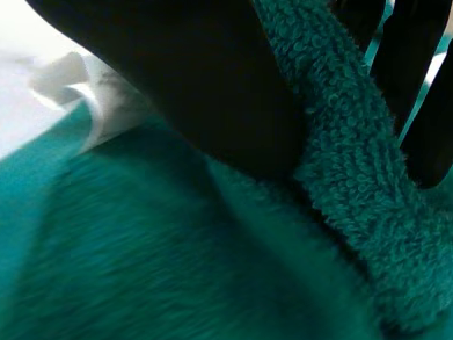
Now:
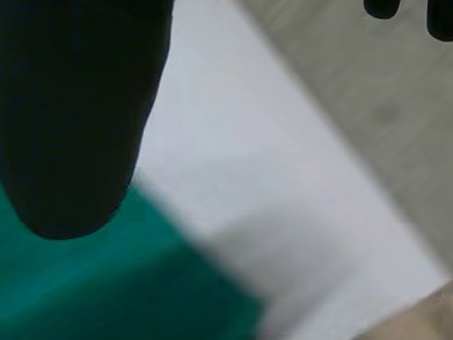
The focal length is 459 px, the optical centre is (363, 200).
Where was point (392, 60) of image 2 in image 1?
out of view
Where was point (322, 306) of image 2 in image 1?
out of view
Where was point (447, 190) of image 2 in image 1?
out of view
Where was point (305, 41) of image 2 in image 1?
out of view
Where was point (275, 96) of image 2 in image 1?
out of view
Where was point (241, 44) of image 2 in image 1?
out of view
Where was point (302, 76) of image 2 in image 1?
out of view
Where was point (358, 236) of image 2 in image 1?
out of view
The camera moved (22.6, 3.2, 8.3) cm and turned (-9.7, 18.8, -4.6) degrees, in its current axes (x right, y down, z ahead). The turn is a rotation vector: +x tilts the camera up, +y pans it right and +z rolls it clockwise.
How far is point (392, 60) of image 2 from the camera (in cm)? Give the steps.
Match in image 1: out of view, so can't triangulate
Depth by eye: about 58.2 cm
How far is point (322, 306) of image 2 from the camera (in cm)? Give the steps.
Match in image 1: out of view, so can't triangulate
Depth by eye: about 37.1 cm
